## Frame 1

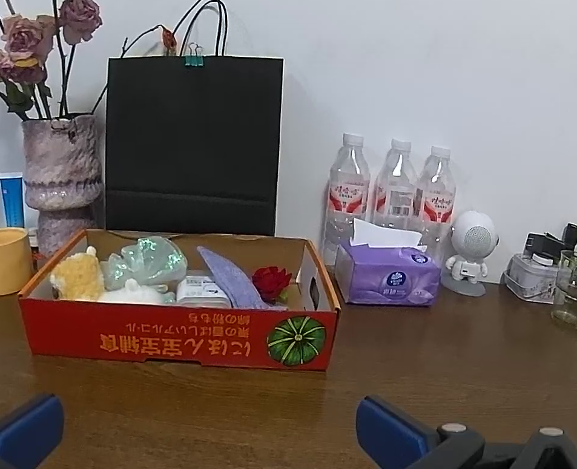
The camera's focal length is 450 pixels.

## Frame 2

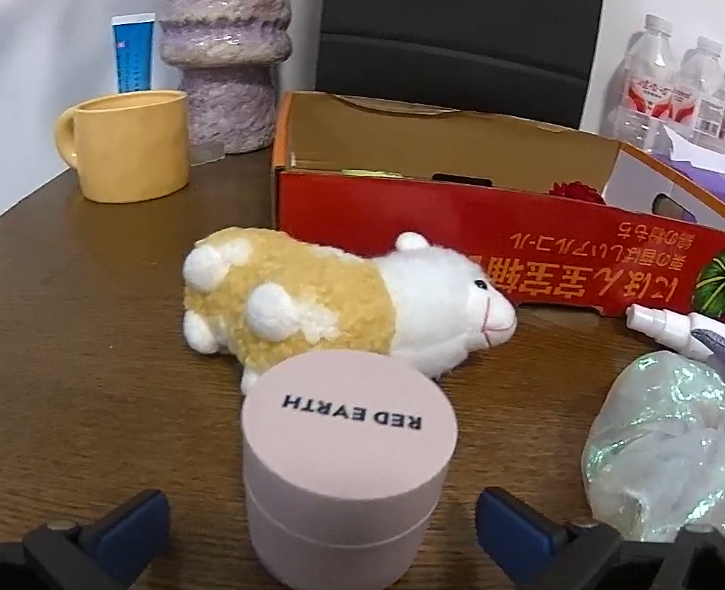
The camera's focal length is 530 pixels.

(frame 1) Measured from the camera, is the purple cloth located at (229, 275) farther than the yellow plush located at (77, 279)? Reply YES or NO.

YES.

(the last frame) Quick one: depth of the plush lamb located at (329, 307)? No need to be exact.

169mm.

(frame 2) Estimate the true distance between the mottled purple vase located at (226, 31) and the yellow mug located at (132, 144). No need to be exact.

It comes to 158mm.

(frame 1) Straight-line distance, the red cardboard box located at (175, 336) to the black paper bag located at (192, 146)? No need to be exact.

Around 292mm.

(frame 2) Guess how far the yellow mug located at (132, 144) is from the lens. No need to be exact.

358mm from the camera.

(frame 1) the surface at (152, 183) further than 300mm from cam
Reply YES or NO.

YES.

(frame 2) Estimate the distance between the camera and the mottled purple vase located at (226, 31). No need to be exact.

I'd say 433mm.

